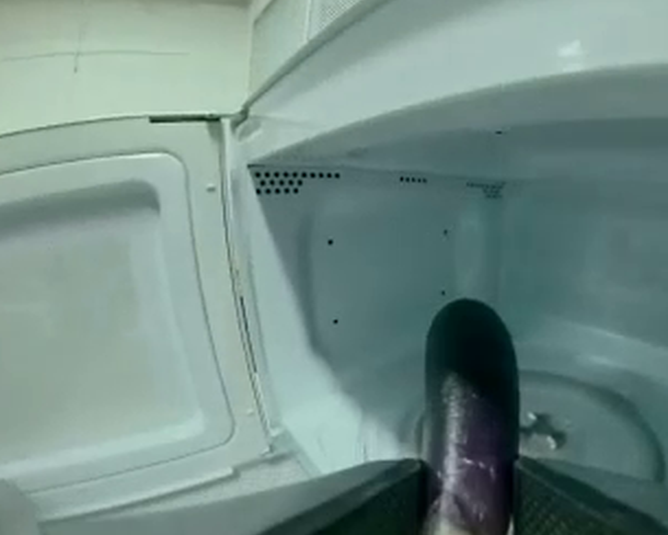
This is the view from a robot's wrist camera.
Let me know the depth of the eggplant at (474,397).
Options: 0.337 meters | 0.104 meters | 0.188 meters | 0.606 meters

0.104 meters

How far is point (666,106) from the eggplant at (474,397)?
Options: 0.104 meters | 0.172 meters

0.104 meters

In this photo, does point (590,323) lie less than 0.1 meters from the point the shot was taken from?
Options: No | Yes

No

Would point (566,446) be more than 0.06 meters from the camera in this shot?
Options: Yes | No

Yes

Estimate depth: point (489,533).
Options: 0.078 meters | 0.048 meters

0.078 meters

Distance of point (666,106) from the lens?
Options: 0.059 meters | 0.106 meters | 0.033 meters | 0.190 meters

0.033 meters

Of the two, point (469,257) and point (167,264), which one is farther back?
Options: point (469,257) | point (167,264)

point (469,257)

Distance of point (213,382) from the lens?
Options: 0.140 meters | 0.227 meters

0.227 meters

